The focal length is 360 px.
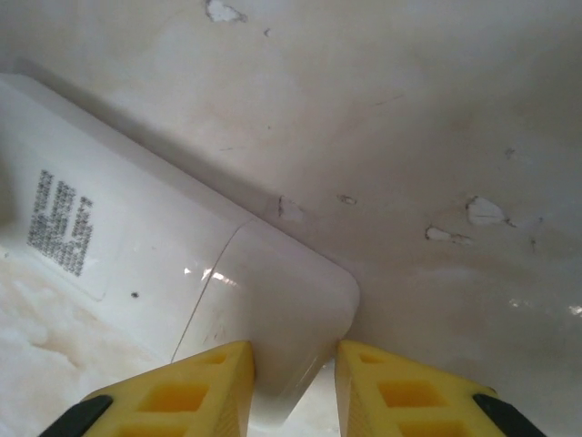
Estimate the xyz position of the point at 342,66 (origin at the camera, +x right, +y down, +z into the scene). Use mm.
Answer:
(12, -37, 85)

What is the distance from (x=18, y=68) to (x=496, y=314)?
0.524 ft

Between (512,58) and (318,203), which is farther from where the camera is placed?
(318,203)

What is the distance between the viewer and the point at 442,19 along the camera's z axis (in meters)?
0.077

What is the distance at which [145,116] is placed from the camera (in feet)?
0.344

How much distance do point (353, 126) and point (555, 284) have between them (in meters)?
0.059

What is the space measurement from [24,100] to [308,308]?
0.324 ft

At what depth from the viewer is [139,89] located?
0.104 m

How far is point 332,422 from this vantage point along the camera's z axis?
0.357 ft

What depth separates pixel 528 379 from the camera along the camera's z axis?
8.8 cm

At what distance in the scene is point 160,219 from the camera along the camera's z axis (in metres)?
0.091

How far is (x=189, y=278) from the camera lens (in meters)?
0.092

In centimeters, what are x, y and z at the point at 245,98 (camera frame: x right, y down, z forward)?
(-1.2, -3.3, 9.4)

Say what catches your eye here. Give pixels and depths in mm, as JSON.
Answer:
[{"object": "remote", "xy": [136, 246], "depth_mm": 94}]

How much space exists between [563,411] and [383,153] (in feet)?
0.253

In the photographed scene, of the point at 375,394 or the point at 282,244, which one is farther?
the point at 282,244

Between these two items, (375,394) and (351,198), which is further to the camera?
(351,198)

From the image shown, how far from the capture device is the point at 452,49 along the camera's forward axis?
7.7 centimetres
